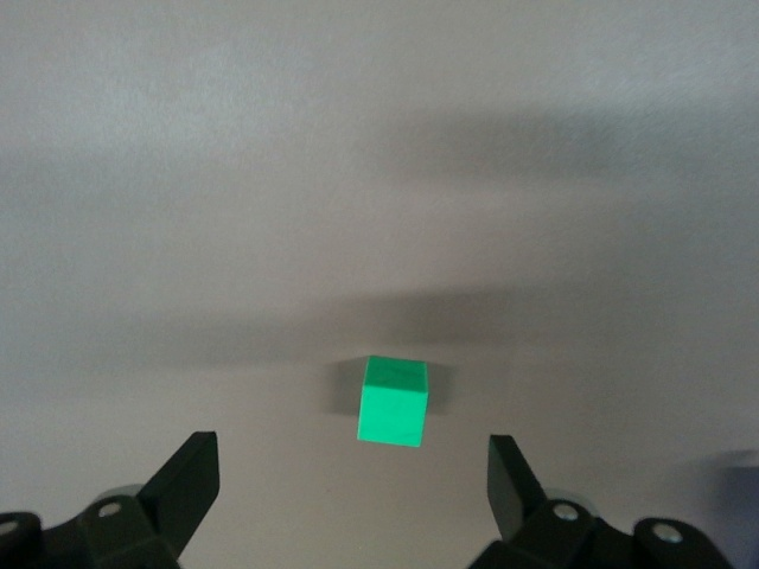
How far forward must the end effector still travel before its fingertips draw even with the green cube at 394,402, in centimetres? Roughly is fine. Roughly 7 centimetres.
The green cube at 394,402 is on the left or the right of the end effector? Pretty sure it's right.
